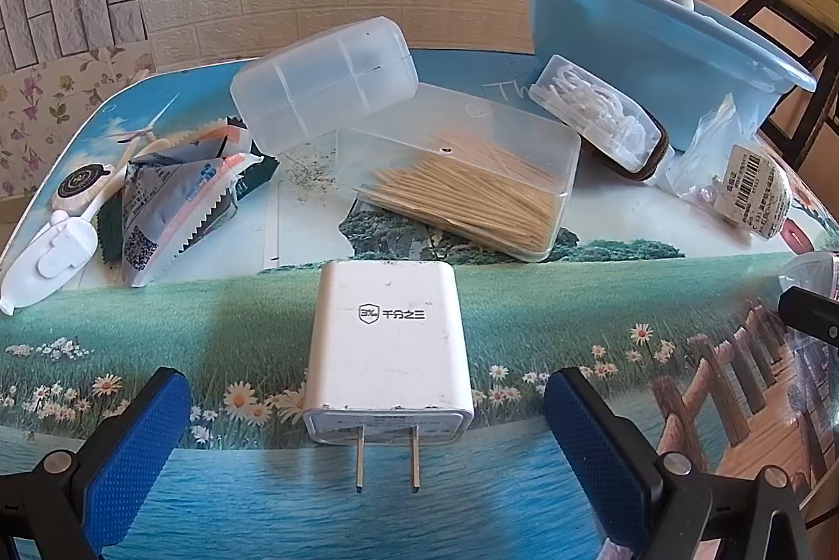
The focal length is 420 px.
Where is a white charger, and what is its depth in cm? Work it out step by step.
Pixel: (388, 376)
Edges: (307, 375), (468, 377)
Size in the image = √((468 - 307)² + (377 - 375)²) = 161 px
Physical size ≈ 3.7 cm
Depth = focal length × physical size / size in the image = 420 × 3.7 / 161 = 9.7 cm
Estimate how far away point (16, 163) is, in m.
0.816
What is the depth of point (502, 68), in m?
0.277
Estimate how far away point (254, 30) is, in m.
0.691
